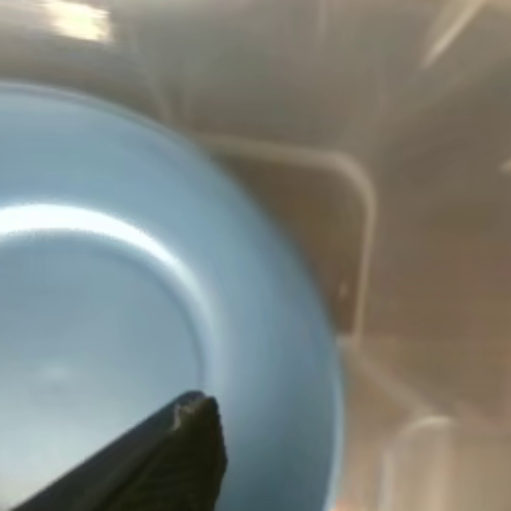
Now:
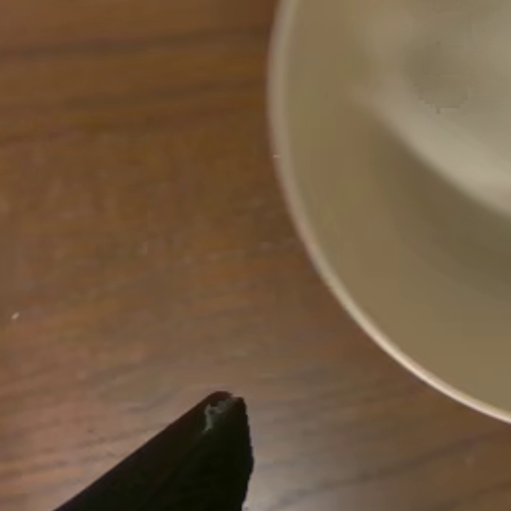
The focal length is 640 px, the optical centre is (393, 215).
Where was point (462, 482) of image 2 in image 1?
out of view
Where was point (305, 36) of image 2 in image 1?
out of view
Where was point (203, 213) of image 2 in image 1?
out of view
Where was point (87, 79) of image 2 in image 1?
out of view
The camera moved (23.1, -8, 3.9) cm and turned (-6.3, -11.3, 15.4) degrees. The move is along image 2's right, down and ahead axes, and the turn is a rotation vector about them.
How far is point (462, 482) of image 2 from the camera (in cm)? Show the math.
Match in image 1: out of view, so can't triangulate
Depth ≈ 21.9 cm
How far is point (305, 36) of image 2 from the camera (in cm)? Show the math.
Match in image 1: out of view, so can't triangulate
Depth ≈ 16.3 cm
